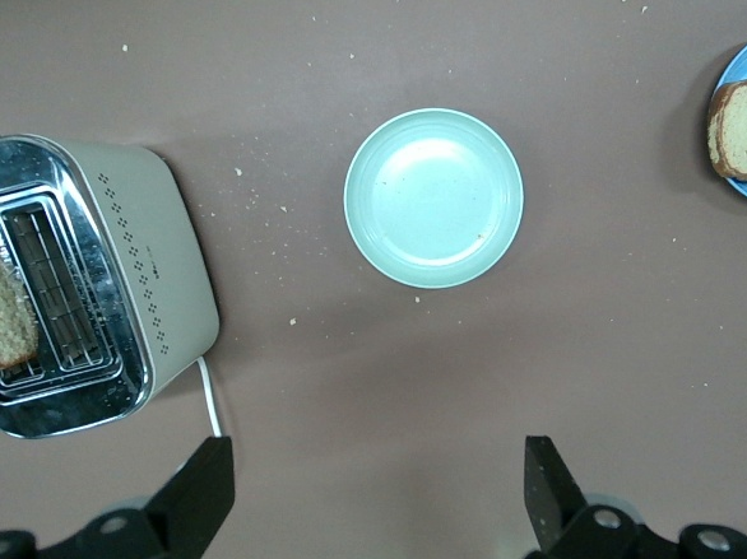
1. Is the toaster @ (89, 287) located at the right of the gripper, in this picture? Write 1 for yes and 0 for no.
0
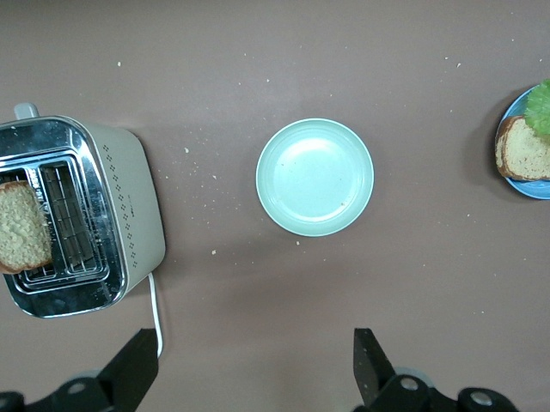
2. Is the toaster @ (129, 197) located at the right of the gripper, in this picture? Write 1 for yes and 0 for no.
0
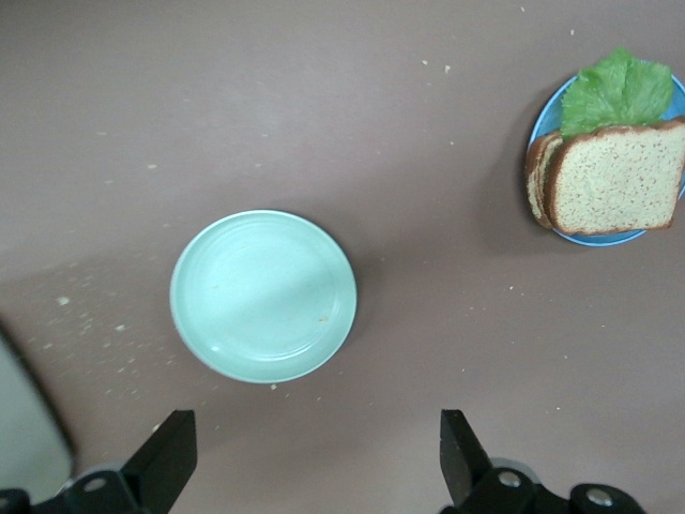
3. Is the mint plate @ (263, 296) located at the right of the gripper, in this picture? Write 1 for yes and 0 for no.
0
